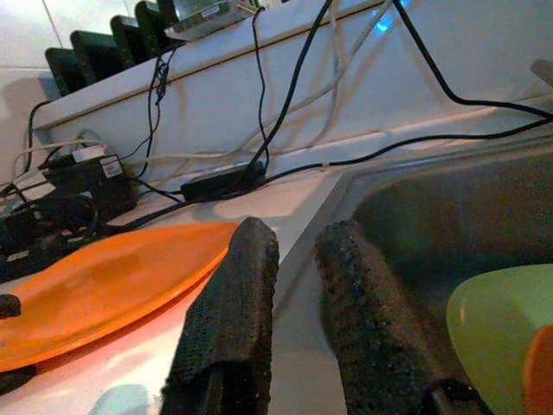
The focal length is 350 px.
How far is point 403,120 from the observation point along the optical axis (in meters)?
0.47

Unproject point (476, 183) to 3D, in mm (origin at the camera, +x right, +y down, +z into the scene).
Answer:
(220, -23, 378)

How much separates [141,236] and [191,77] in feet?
0.95

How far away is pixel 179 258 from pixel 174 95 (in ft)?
1.18

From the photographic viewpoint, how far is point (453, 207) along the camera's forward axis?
386 mm

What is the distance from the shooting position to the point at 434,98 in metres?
0.45

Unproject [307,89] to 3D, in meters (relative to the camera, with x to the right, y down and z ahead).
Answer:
(0.044, -0.164, 0.492)

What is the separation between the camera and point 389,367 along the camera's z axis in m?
0.06

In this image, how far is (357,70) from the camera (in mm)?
465

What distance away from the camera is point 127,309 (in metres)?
0.24

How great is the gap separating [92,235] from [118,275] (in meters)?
0.18

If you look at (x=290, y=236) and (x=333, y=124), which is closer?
(x=290, y=236)

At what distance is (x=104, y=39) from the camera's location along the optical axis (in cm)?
68.1

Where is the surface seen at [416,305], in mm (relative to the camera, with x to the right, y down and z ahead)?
(27, 20, 67)

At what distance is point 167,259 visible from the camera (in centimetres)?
32.1

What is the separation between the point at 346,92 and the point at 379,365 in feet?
1.53

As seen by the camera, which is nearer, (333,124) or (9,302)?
(9,302)

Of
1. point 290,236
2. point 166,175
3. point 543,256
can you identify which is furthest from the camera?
point 166,175

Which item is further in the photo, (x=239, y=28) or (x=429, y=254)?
(x=239, y=28)

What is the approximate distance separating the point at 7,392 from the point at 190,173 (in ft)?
1.47

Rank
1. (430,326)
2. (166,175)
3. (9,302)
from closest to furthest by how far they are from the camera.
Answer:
1. (430,326)
2. (9,302)
3. (166,175)

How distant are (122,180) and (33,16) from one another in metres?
0.46

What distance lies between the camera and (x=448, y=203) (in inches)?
15.20
